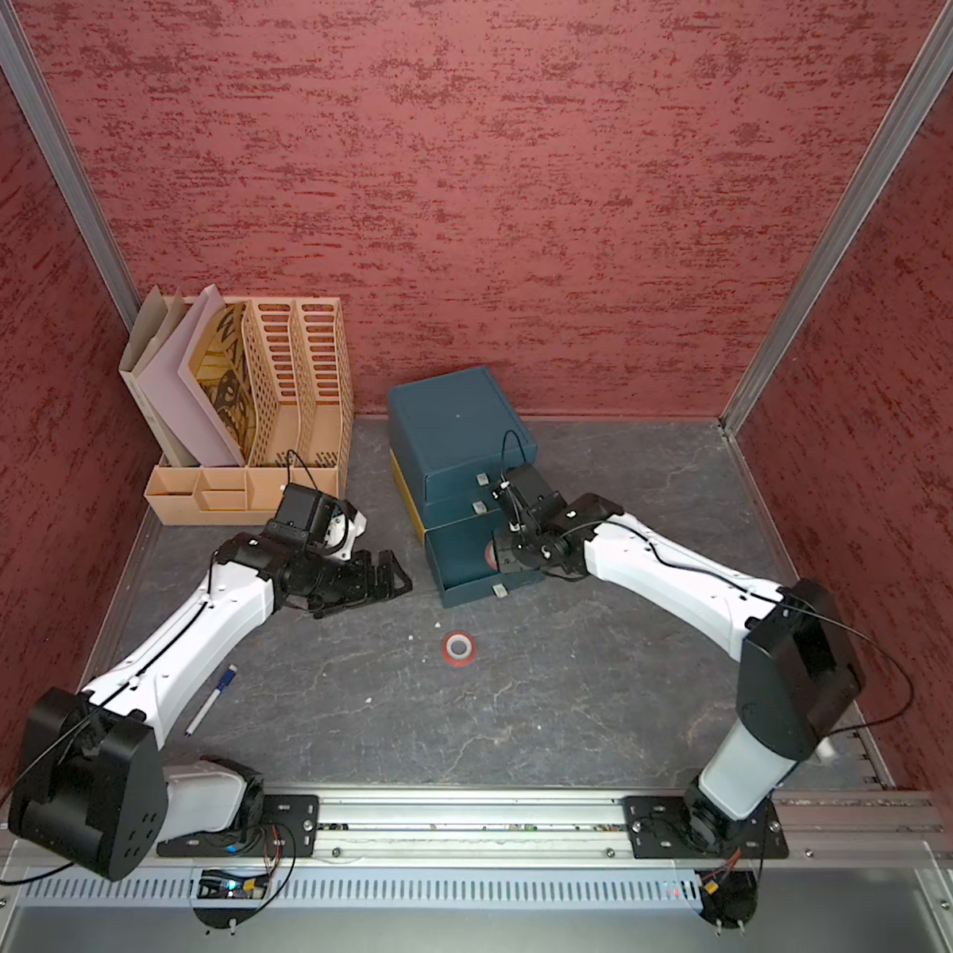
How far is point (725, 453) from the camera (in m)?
1.217
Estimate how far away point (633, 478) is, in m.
1.146
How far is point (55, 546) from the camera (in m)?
0.856
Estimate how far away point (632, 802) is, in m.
0.773
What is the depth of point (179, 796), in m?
0.523
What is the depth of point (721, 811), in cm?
63.9
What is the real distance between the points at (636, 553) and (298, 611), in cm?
41.1
